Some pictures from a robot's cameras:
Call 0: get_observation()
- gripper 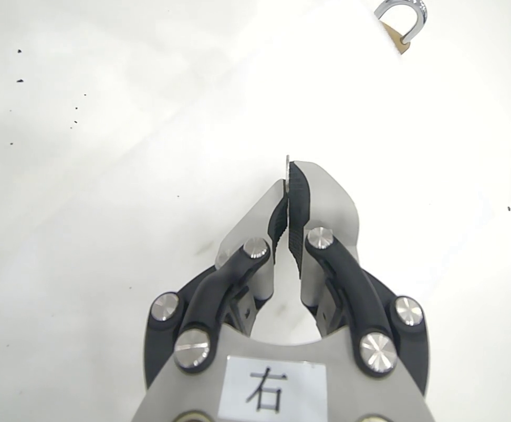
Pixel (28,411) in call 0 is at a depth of 13.6 centimetres.
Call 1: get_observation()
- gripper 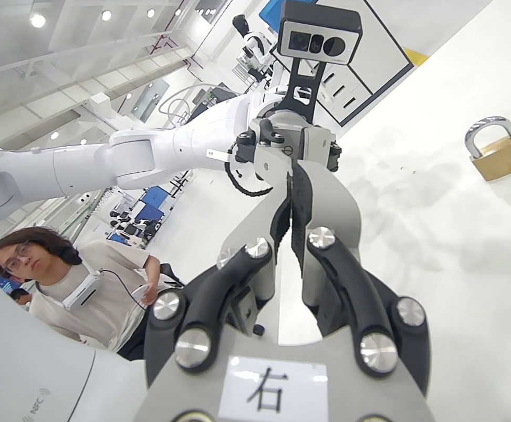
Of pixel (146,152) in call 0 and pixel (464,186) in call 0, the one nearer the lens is pixel (146,152) in call 0.
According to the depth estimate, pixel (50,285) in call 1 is 120.1 centimetres from the camera.
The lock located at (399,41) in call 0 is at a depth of 17.1 centimetres.
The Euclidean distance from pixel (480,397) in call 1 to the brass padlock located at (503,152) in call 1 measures 18.0 centimetres.
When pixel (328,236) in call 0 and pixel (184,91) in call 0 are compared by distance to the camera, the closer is pixel (328,236) in call 0.
